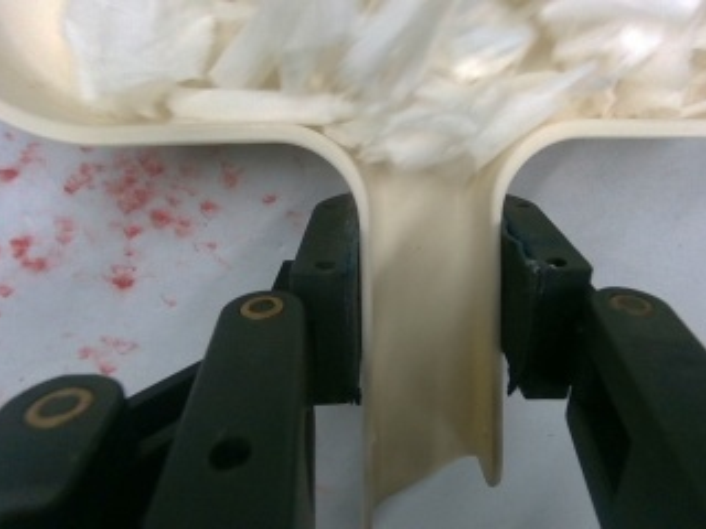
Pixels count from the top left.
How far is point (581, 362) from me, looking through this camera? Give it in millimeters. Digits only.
61
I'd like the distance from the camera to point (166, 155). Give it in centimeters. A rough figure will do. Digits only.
10
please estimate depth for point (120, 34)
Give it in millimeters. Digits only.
78
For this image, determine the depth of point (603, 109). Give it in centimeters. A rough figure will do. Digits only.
8
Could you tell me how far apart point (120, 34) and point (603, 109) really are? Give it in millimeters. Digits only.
80
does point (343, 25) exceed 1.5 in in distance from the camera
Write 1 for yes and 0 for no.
1
